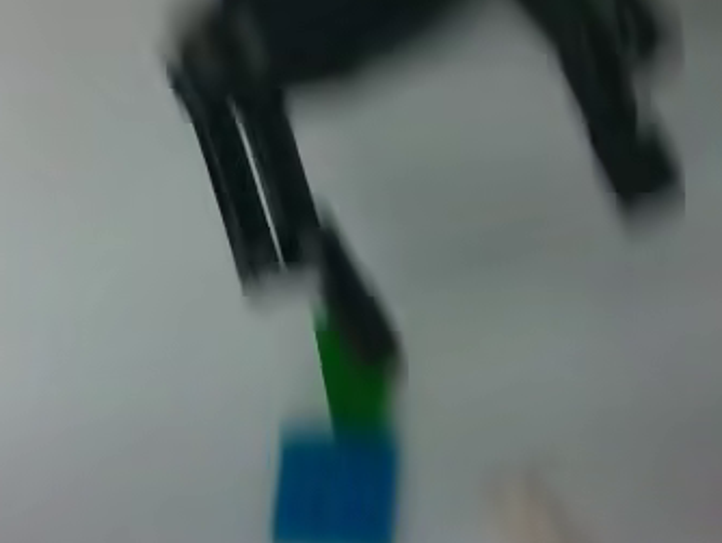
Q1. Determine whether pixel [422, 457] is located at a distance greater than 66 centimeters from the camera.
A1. nope

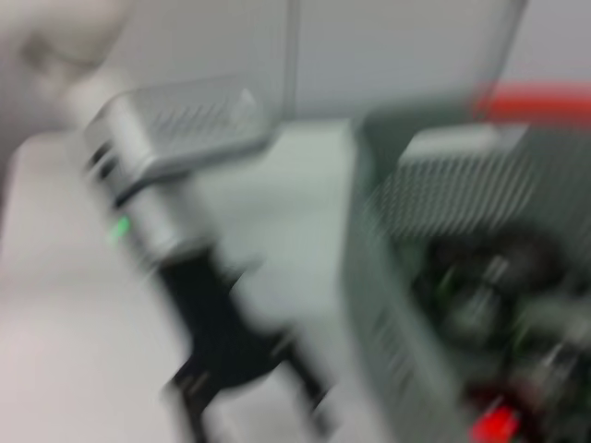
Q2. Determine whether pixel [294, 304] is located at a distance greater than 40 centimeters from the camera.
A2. yep

